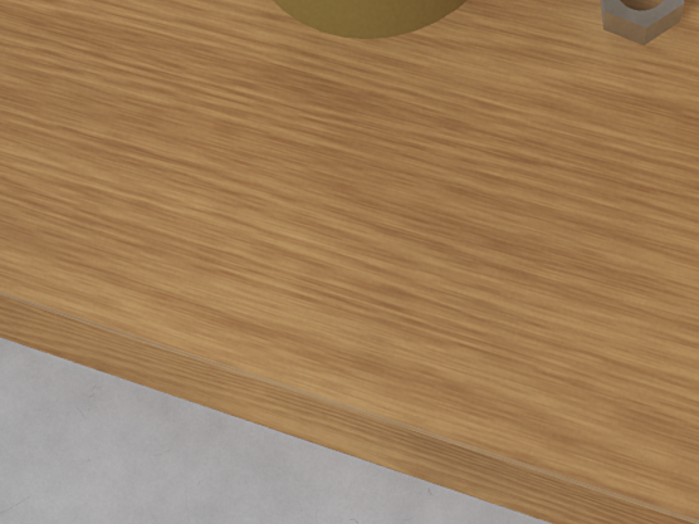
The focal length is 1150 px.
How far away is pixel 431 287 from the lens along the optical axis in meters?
0.282

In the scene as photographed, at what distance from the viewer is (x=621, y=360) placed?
0.884 ft

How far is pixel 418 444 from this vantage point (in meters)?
0.573

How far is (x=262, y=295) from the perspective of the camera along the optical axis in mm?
289

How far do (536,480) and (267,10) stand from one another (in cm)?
32.4

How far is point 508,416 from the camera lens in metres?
0.271

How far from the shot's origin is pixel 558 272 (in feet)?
0.911

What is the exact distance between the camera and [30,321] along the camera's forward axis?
0.627m

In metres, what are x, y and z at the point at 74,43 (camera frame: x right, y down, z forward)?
(-0.075, -0.060, 0.317)

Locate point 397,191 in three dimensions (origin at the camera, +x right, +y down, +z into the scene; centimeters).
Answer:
(1.2, -1.8, 29.0)

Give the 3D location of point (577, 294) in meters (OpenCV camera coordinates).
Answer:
(0.055, 0.008, 0.275)

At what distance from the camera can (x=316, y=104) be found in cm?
30.0

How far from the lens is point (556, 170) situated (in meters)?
0.284
